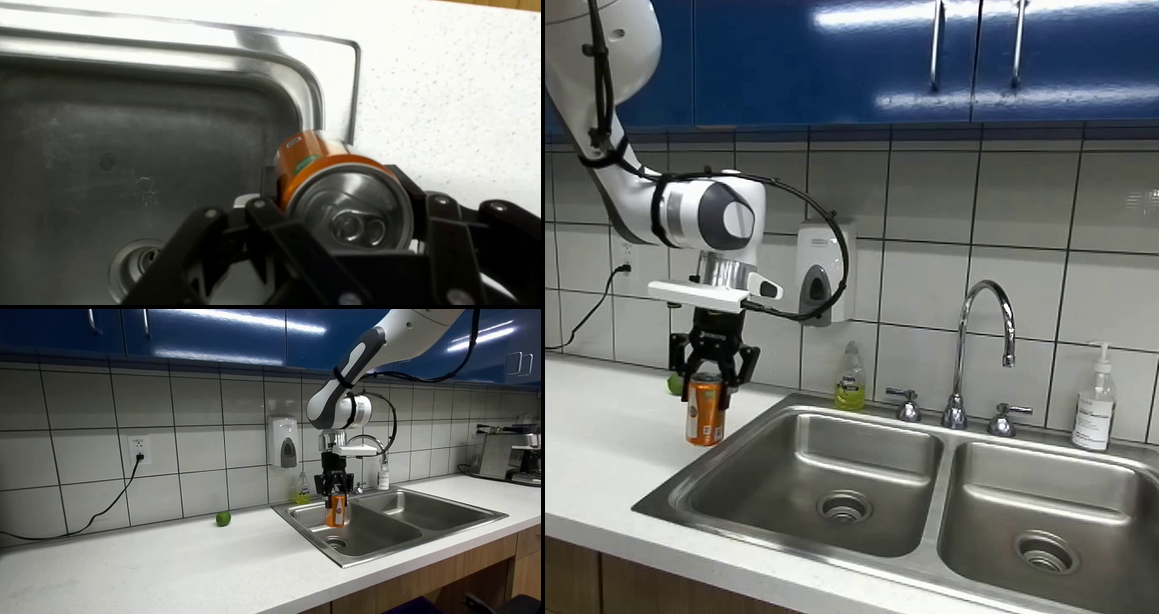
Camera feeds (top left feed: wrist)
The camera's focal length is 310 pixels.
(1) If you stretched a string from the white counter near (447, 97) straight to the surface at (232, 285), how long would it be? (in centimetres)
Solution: 29.2
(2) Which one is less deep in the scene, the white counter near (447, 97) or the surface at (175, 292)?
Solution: surface at (175, 292)
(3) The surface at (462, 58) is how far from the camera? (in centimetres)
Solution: 30.7
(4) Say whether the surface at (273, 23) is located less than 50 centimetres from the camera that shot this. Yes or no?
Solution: Yes.
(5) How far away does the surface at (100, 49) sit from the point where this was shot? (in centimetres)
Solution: 26.2
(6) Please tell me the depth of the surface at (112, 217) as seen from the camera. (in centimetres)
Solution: 30.7
